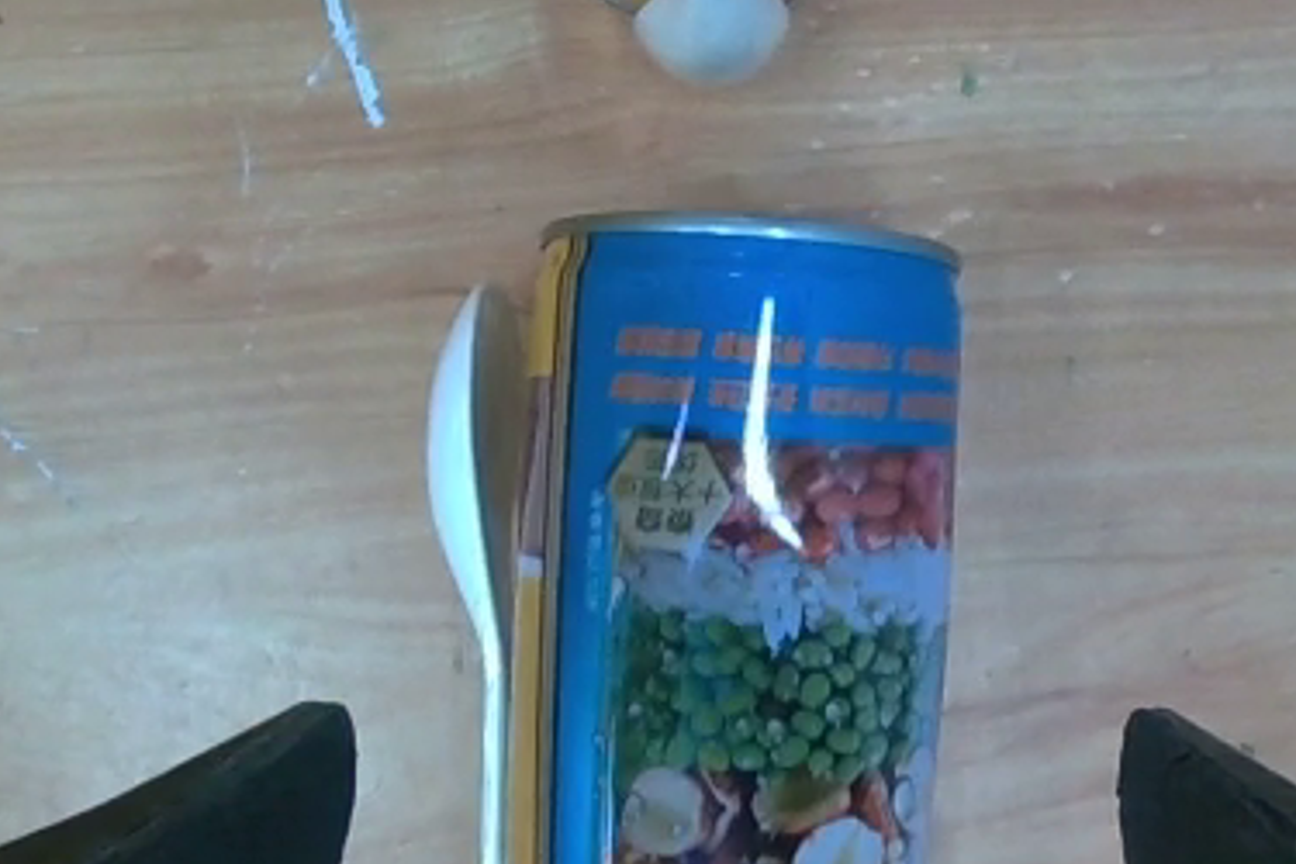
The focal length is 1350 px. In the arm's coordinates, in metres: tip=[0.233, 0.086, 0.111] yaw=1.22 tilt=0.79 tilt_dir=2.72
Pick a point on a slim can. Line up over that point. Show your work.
Slim can: pixel (734, 575)
Going straight down, the gripper lands at: (720, 688)
Offset right in the image ≈ 0.002 m
Offset up in the image ≈ 0.016 m
Image right, in the arm's axes = (cos(yaw), sin(yaw)) = (cos(1.22), sin(1.22)) = (0.344, 0.939)
Image up, in the arm's axes = (-sin(yaw), cos(yaw)) = (-0.939, 0.344)
Move = offset right × image right + offset up × image up = 0.002 × (0.344, 0.939) + 0.016 × (-0.939, 0.344) = (-0.014, 0.007) m
Target = tip + move = (0.233, 0.086) + (-0.014, 0.007) = (0.219, 0.093) m
Length of the move = √((-0.014)² + 0.007²) = 0.016 m
Already lined up (within 0.02 m)? 0.016 < 0.02, so yes
